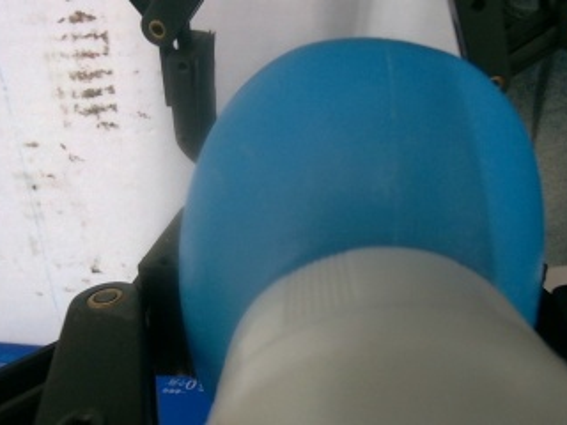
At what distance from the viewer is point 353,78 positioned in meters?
0.080

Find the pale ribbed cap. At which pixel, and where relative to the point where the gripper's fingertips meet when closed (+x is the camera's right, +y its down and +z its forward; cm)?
(404,346), offset (0.6, 1.1, -6.2)

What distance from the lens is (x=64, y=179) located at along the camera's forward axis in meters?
0.279

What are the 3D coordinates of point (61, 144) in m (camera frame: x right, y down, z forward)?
(-0.156, -0.048, 0.269)

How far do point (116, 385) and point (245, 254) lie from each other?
0.106 ft

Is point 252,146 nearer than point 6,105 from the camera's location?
Yes

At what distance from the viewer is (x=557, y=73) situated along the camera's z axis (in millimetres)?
345

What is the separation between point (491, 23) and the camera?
9.6cm

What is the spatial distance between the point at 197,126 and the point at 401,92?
0.244 ft

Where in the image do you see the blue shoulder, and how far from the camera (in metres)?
(362, 160), 0.076 metres

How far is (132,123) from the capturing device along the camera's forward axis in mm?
261

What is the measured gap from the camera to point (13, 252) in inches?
11.97

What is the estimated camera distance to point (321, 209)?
0.076 m

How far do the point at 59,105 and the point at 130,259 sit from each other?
0.120 meters

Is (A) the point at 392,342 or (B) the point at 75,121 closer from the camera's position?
(A) the point at 392,342

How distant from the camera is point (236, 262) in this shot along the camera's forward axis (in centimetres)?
8.0

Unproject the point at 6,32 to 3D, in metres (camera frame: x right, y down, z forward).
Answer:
(-0.178, -0.115, 0.245)

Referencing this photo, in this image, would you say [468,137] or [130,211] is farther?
[130,211]

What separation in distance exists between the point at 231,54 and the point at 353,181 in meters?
0.196
